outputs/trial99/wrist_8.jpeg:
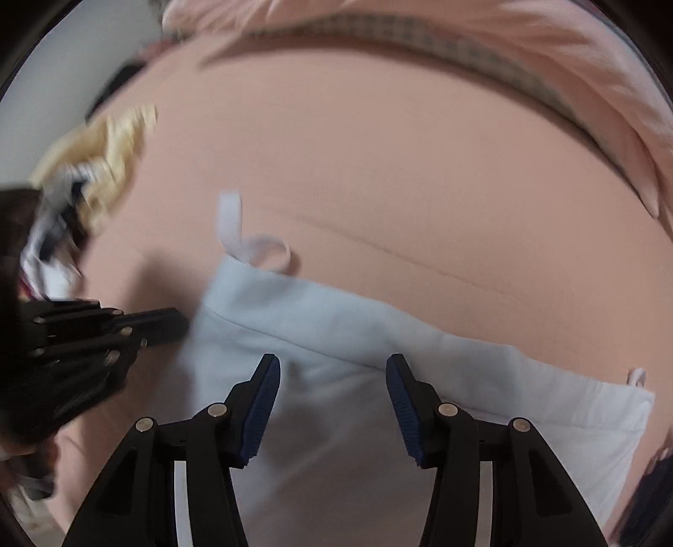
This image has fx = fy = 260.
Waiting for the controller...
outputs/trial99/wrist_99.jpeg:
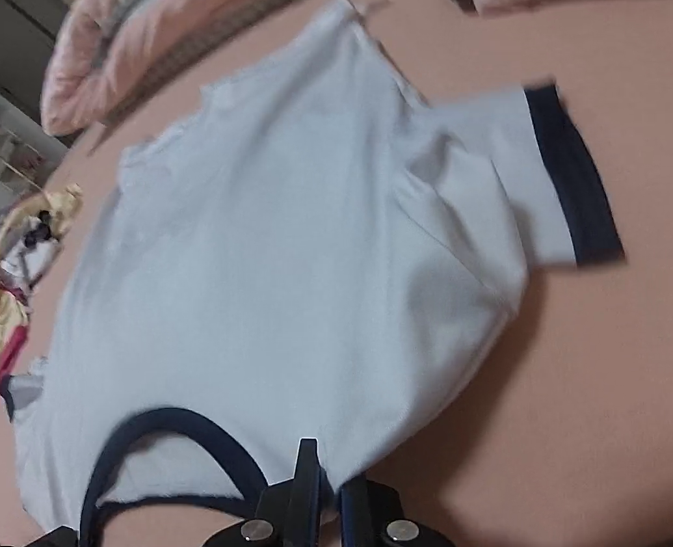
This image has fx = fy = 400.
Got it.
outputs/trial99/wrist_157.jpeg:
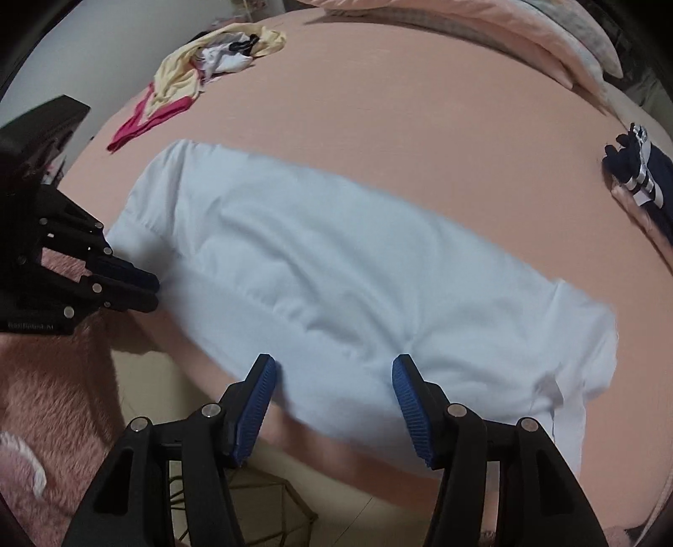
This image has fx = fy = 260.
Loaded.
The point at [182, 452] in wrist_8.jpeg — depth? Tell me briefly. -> Close to 56mm.
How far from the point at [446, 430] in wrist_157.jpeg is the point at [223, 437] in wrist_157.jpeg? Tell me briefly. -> Approximately 68mm.
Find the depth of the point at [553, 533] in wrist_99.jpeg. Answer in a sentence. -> It's 90mm away.
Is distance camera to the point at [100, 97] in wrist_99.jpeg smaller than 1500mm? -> Yes.
